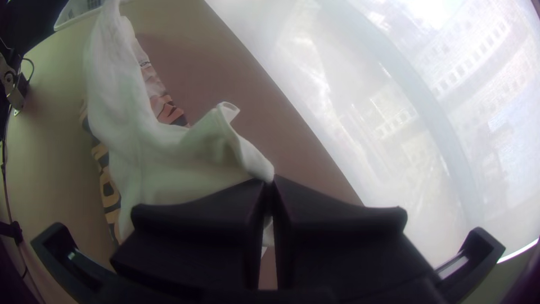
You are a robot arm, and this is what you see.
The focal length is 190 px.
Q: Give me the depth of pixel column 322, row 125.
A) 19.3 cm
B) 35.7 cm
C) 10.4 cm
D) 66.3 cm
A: D
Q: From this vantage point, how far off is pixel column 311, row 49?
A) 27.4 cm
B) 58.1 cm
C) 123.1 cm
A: B
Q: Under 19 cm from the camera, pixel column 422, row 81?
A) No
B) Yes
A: A
